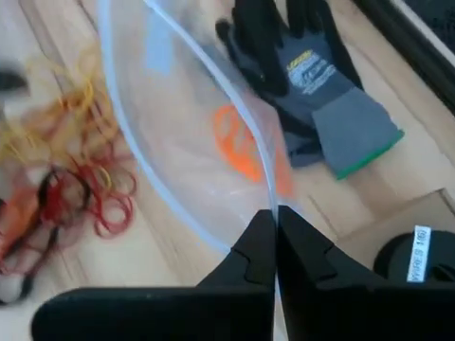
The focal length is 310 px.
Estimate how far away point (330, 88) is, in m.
0.301
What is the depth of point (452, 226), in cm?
23.0
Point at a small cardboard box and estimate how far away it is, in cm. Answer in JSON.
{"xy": [429, 211], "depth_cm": 23.5}
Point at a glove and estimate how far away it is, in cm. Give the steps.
Location: (290, 60)
Endpoints: (267, 101), (348, 54)
Span in the image = √((348 - 267)² + (101 - 54)²) = 94 px
Real span ≈ 9.4 cm
Distance from the camera = focal length · real span / span in the image = 310 · 9.4 / 94 = 31.0 cm
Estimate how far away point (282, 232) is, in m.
0.083
